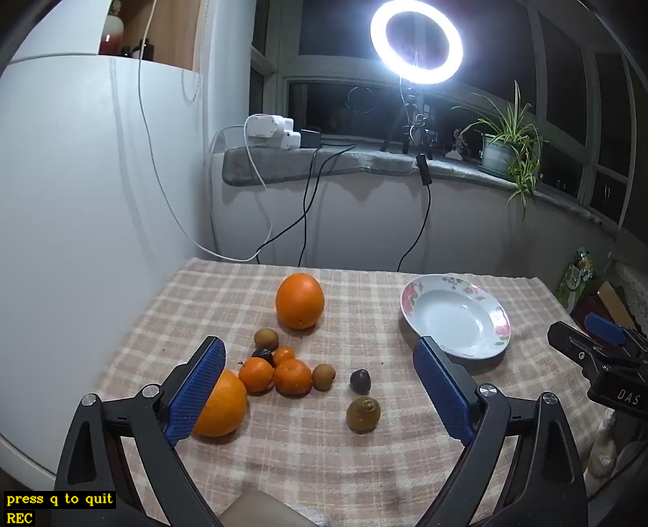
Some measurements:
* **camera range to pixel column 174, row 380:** 2.8 in
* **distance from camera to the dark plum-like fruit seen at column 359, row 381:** 9.3 in
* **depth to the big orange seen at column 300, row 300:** 11.8 in
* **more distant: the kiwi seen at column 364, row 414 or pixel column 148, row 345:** pixel column 148, row 345
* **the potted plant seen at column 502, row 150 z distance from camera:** 18.8 in
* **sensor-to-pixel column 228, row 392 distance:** 7.3 in
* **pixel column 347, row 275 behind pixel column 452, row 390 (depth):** 14.4 in
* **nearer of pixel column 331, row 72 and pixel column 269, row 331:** pixel column 269, row 331
